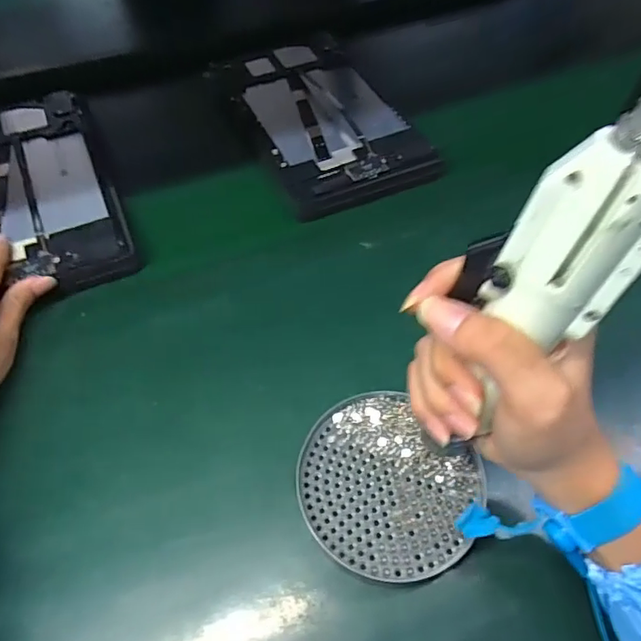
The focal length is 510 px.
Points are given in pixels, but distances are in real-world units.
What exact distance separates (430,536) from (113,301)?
290 millimetres

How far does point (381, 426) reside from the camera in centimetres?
33.9

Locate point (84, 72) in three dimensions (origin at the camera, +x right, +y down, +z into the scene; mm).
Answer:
(-369, -388, 801)

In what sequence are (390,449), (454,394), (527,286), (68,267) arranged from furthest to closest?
(68,267) → (390,449) → (454,394) → (527,286)

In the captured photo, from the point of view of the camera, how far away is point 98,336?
0.39 m

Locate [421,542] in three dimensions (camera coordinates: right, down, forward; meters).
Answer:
(0.059, 0.131, 0.301)

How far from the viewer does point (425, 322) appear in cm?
21.2

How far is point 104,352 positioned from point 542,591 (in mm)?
333

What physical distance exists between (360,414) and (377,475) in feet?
0.13

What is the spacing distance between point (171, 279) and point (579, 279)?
326 mm

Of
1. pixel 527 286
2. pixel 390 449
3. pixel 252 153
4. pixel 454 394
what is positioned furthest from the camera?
pixel 252 153

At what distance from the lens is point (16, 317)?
1.246 ft

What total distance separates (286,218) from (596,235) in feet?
1.05

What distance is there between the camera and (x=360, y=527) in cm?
30.6

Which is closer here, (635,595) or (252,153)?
(635,595)

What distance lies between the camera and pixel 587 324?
191mm

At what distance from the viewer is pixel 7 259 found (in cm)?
40.8

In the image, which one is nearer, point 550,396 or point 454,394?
point 550,396

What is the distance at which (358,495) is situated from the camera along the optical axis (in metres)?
0.32

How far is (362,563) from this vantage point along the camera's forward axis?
0.30m

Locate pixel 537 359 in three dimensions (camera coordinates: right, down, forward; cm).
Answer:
(8.1, 1.5, 19.2)

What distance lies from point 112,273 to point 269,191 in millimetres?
156

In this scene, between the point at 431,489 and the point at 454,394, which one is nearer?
the point at 454,394
